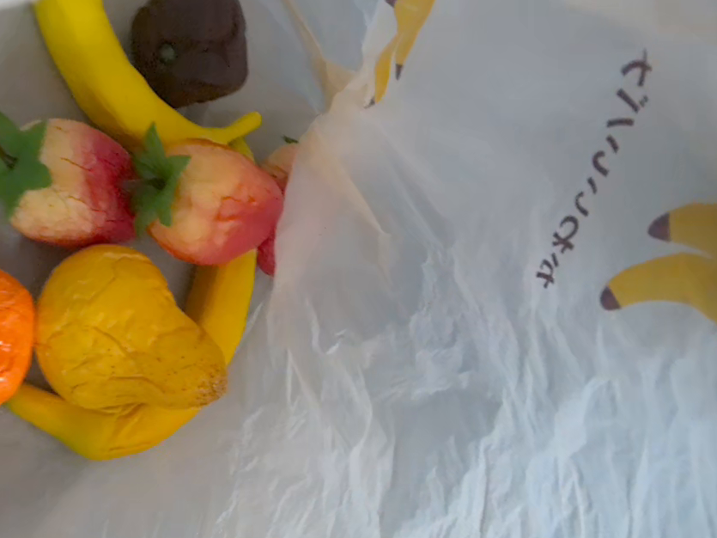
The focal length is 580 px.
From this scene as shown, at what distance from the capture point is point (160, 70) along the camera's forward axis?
0.249m

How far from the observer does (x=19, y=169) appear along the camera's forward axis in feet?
0.679

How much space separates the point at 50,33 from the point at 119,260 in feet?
0.335

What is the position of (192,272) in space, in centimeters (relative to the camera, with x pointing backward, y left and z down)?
(-29.3, 8.7, 0.1)

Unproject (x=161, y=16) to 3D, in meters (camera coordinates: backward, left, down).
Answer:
(-0.246, 0.088, -0.107)

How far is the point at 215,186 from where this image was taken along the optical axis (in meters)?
0.249

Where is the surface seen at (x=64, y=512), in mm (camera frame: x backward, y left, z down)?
(-244, 136, 108)

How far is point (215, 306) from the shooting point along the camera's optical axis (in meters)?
0.283

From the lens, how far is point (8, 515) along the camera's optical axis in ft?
0.729

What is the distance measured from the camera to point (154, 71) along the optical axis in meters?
0.250

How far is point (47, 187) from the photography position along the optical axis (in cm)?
21.0

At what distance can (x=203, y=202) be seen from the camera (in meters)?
0.247

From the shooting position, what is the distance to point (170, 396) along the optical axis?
22.9 cm
